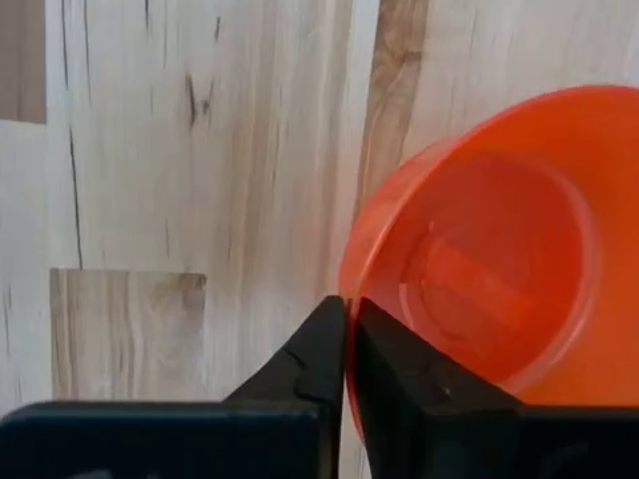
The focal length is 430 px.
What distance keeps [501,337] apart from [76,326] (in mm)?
144

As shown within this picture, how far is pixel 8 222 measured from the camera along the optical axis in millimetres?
125

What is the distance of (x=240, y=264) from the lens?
144 mm

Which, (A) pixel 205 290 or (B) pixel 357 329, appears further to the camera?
(A) pixel 205 290

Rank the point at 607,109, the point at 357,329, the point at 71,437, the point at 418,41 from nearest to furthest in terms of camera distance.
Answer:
the point at 71,437
the point at 357,329
the point at 607,109
the point at 418,41

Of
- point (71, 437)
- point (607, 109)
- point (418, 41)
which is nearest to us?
point (71, 437)

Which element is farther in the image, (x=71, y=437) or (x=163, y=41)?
(x=163, y=41)

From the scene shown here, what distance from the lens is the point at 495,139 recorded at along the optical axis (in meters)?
0.129

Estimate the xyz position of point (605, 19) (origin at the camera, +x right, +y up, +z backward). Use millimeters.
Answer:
(100, 77, -151)

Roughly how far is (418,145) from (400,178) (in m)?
0.032

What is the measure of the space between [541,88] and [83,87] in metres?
0.149

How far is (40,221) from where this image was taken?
12.7 centimetres

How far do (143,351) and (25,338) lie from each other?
3.5cm

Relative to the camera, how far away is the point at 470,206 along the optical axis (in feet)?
0.460

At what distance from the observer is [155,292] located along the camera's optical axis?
0.457 ft

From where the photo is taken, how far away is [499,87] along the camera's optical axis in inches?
5.86

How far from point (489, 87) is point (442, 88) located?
0.017 meters

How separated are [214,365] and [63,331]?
0.163 feet

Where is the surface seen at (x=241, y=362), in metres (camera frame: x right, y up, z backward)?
(-0.028, -0.044, -0.153)

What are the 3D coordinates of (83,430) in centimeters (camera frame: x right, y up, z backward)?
(-1.9, -1.5, -3.4)

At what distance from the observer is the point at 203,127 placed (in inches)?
5.14

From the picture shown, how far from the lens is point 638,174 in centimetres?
12.9
